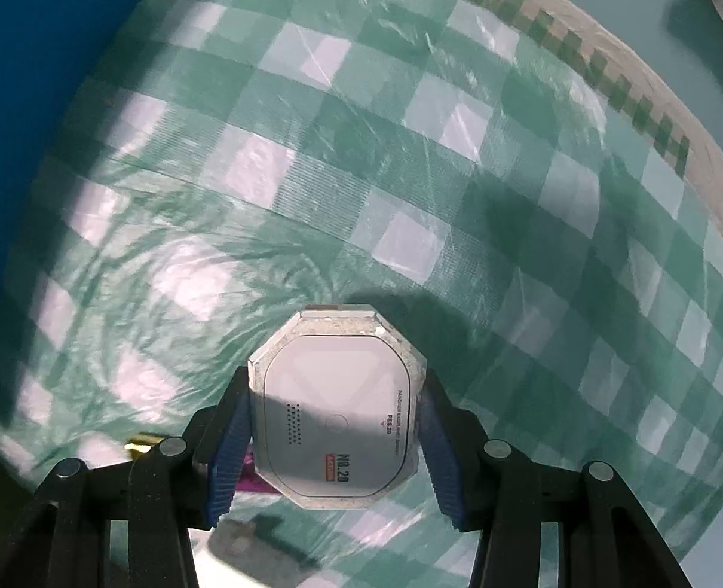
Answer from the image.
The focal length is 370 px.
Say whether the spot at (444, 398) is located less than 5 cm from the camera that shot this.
no

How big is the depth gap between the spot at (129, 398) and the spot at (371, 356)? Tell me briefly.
It's 4.2 cm farther away.

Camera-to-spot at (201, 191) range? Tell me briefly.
The depth is 14.1 cm.

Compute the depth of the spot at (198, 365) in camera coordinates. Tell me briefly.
Maybe 14.7 cm.

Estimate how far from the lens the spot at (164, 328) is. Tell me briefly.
The depth is 14.5 cm.

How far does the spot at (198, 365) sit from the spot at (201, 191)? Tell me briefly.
7.5 cm

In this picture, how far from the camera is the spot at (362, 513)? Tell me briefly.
I'd estimate 15.4 cm.

